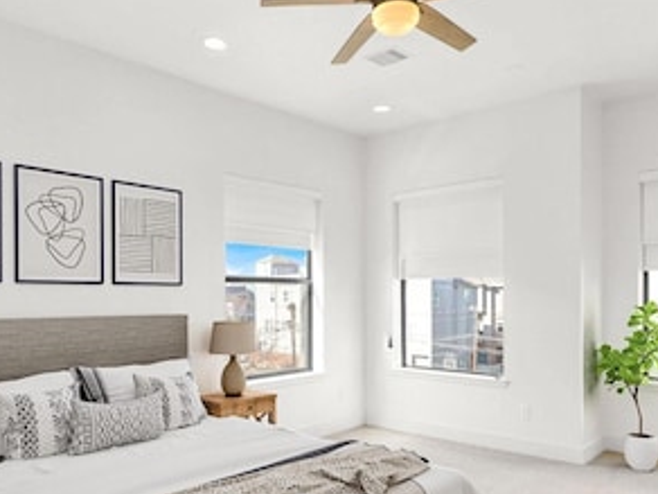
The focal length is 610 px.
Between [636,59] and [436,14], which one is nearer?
[436,14]

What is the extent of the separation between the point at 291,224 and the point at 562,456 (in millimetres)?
2926

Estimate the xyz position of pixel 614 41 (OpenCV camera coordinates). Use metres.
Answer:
(1.79, -1.27, 3.90)

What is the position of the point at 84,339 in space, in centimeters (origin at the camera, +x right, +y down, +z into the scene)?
(-150, 58, 371)

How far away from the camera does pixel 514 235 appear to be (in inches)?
198

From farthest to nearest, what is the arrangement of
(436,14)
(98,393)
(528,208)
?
1. (528,208)
2. (98,393)
3. (436,14)

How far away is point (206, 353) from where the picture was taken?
4542 millimetres

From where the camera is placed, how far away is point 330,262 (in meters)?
5.66

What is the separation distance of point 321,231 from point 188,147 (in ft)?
5.10

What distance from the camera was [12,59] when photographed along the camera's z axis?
11.8 ft

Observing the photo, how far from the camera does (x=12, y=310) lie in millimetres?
3503

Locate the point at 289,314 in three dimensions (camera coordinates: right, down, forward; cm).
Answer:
(-35, 63, 543)

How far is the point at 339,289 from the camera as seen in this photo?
575 centimetres

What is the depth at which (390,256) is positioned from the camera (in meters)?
5.88

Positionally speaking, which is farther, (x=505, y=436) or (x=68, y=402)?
(x=505, y=436)

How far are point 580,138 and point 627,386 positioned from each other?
6.33 ft

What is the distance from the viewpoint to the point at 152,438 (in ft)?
10.5

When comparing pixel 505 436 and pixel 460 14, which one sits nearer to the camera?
pixel 460 14

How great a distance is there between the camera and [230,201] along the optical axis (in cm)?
490

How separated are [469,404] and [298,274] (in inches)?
75.4

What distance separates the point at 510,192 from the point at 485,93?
829mm

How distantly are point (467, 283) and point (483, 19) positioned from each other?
2.55 m

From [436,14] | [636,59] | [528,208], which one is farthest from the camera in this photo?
[528,208]
